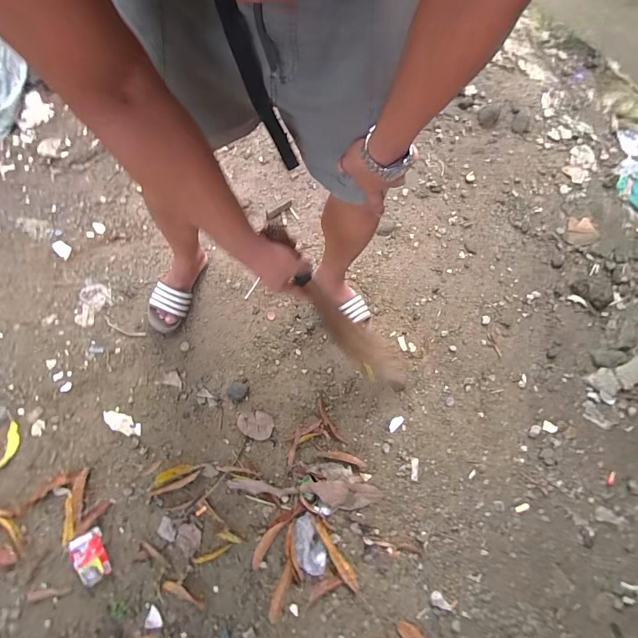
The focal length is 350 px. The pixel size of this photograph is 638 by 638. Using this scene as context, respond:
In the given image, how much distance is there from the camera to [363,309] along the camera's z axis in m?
1.017

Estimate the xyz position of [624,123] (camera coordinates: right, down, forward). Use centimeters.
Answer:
(118.6, -75.8, 136.4)

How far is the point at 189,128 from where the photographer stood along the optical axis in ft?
1.269

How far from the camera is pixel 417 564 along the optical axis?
2.830 ft

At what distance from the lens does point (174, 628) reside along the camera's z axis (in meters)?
0.832

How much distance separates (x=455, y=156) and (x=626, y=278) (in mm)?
681

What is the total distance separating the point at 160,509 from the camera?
89.4 centimetres

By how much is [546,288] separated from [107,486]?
1390 mm

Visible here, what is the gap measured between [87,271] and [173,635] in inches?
38.77

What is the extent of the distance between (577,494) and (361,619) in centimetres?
62.4

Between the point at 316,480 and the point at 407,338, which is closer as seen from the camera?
the point at 316,480

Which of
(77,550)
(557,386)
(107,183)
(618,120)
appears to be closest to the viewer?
(77,550)

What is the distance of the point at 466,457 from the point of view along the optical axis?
947mm

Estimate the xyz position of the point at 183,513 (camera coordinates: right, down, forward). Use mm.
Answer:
(-342, 492, 888)

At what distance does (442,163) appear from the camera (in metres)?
1.254

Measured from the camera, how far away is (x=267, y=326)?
1.025 m

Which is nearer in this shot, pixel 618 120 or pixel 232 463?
pixel 232 463

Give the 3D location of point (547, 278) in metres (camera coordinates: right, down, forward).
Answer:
(0.733, -0.131, 1.130)

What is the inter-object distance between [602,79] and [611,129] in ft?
0.839

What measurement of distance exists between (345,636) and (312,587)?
12.7 cm

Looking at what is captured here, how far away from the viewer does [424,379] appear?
0.995 meters

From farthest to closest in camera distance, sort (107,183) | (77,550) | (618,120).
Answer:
(618,120), (107,183), (77,550)

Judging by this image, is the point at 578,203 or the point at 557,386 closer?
the point at 557,386
